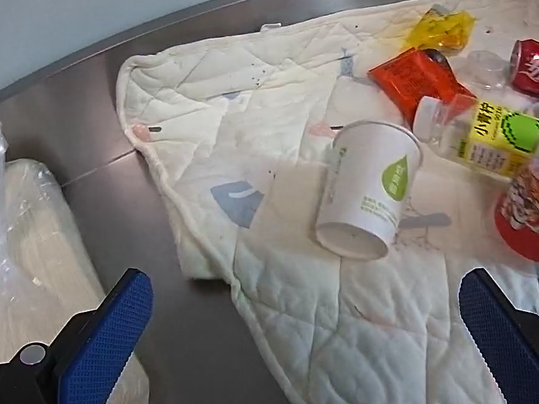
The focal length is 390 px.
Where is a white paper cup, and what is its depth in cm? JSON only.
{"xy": [366, 192], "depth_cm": 24.7}
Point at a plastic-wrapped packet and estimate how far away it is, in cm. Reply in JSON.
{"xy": [17, 254], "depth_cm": 21.9}
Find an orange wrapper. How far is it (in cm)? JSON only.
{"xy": [413, 80], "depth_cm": 39.2}
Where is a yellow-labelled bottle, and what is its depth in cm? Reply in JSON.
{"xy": [491, 136], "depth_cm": 30.2}
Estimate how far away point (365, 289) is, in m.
0.256
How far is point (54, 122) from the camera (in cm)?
30.9
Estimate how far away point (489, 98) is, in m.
0.407
